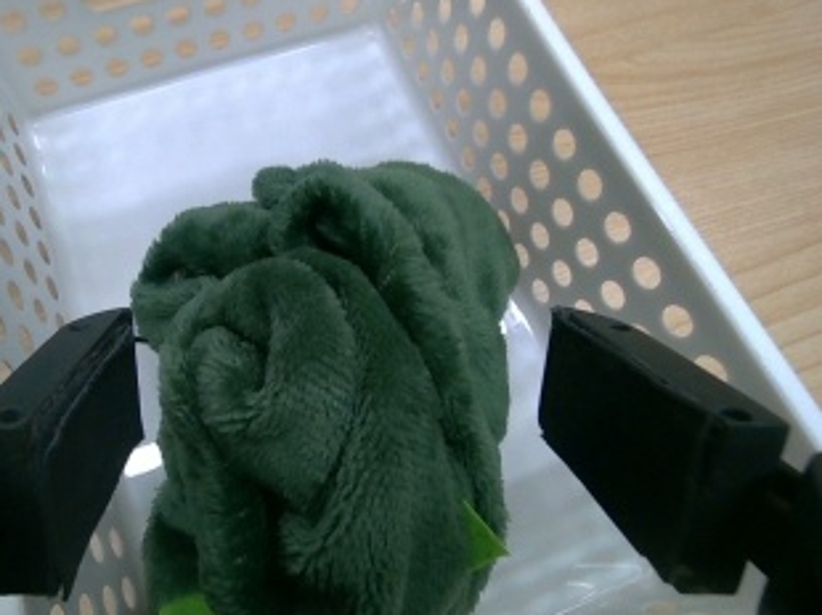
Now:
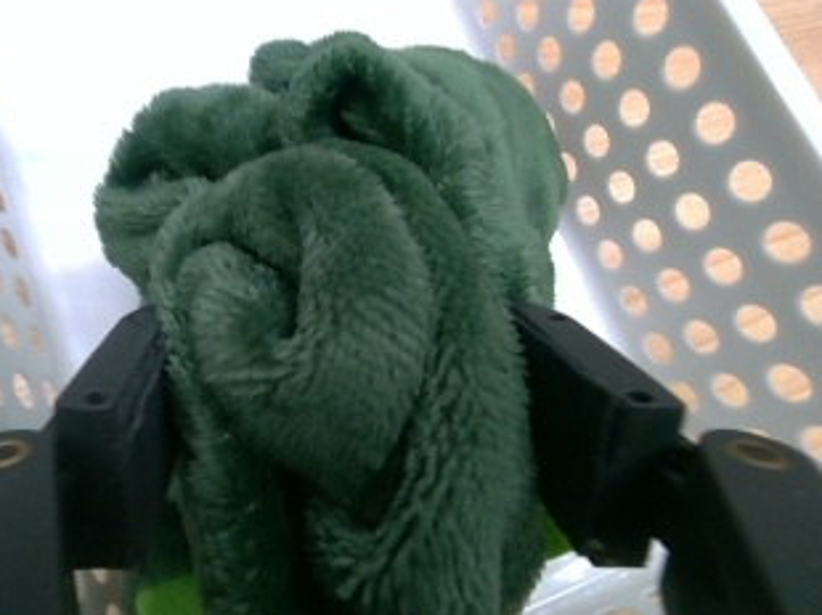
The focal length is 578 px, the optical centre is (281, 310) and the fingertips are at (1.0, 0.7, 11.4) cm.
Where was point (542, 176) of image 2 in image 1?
[491, 264]
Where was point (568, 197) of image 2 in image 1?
[521, 280]
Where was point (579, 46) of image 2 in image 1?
[519, 162]
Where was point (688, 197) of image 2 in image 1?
[607, 283]
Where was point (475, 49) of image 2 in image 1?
[444, 157]
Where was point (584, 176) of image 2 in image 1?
[534, 263]
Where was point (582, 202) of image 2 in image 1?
[535, 284]
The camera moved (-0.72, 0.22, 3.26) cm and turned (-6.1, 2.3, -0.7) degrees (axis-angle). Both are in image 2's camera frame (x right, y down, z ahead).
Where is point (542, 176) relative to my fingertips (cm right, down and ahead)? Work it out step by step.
In image 1: (491, 264)
Lens distortion: small
Without the rotation = (491, 264) rotated by (6.1, -2.3, 0.7) degrees = (469, 205)
Shift in x = 469 - 542 = -73 px
Pixels from centre = 469 - 281 = 188 px
Depth = (focal length * move right - pixels from centre * move ahead) / shift = (578 * (-0.72) - 188 * 3.26) / (-73) = (-416.16 - 612.88) / (-73) = -1029.04 / (-73) = 14.1 cm
Right of the camera = (x - centre x) * depth / focal length = (542 - 281) * 14.1 / 578 = 6.4 cm
Down from the camera = (y - centre y) * depth / focal length = (176 - 310) * 14.1 / 578 = -3.3 cm
Offset = (right, down, depth) - fingertips = (6.4, -3.3, 14.1) - (1.0, 0.7, 11.4) = (5.4, -4.0, 2.7) cm
Between the fingers? no
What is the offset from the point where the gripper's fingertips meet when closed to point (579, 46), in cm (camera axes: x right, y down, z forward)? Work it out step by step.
In image 1: (519, 162)
Lens distortion: small
Without the rotation = (519, 162) rotated by (6.1, -2.3, 0.7) degrees = (502, 100)
Shift in x = 502 - 579 = -77 px
Pixels from centre = 502 - 281 = 221 px
Depth = (focal length * move right - pixels from centre * move ahead) / shift = (578 * (-0.72) - 221 * 3.26) / (-77) = (-416.16 - 720.46) / (-77) = -1136.62 / (-77) = 14.8 cm
Right of the camera: about 7.7 cm
Down from the camera: about -6.9 cm
Offset = (right, down, depth) - fingertips = (7.7, -6.9, 14.8) - (1.0, 0.7, 11.4) = (6.7, -7.6, 3.4) cm
Between the fingers? no
